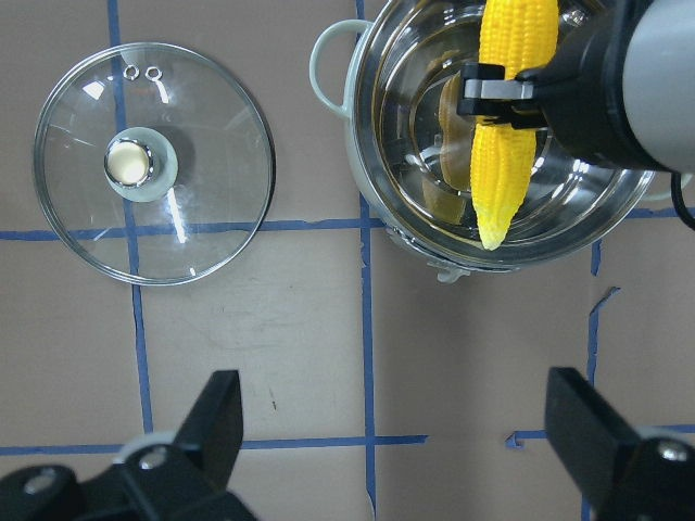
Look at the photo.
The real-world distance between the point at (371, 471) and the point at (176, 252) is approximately 32 cm.
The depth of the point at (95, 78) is 50 cm.
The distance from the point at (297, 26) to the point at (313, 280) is 25 cm.
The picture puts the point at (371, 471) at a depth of 56 cm.
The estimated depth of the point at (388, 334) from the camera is 54 cm.
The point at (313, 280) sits 53 cm from the camera.
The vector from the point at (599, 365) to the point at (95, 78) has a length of 60 cm.
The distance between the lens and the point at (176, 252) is 52 cm.
